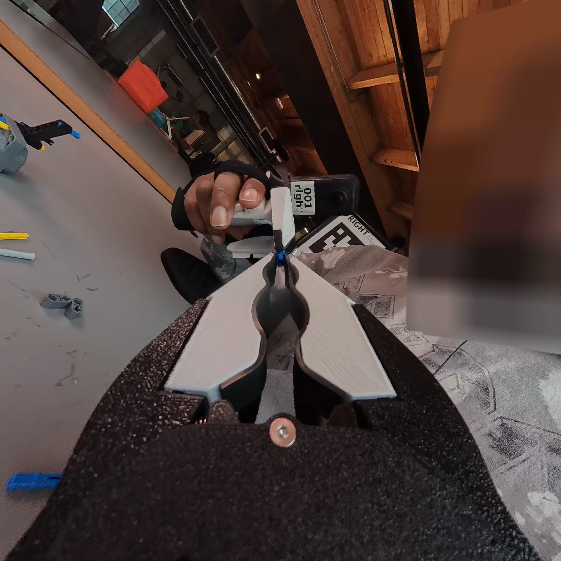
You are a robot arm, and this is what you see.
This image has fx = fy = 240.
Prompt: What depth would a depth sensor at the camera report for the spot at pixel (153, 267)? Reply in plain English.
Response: Its depth is about 324 mm.

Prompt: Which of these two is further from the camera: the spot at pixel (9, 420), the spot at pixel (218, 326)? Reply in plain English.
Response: Probably the spot at pixel (9, 420).

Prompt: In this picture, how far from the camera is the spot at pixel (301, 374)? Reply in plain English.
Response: Its depth is about 70 mm.

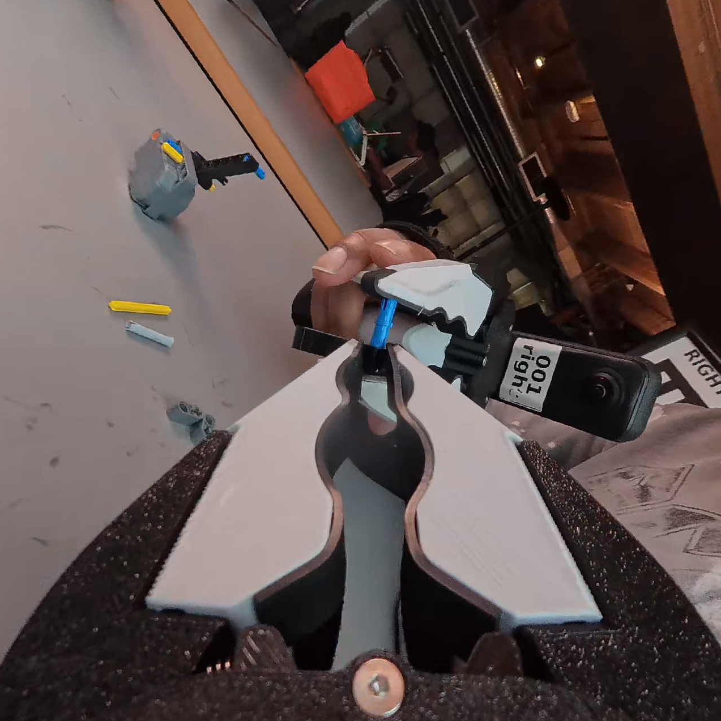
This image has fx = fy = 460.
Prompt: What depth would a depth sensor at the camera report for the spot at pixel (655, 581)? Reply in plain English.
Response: Its depth is about 64 mm.

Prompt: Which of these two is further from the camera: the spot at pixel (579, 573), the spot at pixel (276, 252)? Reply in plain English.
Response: Probably the spot at pixel (276, 252).

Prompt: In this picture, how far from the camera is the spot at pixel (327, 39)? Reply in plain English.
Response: Its depth is about 3911 mm.

